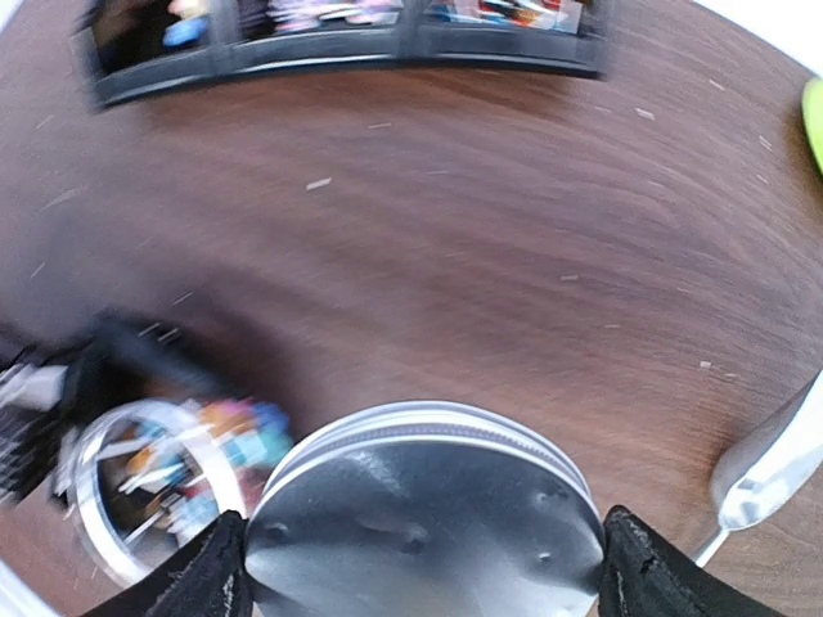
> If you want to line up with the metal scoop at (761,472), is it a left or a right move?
Right.
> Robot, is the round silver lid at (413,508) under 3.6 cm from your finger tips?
Yes.
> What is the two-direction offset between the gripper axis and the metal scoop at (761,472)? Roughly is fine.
Right by 19 cm; down by 7 cm.
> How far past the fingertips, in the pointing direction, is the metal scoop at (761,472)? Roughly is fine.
Approx. 6 cm.
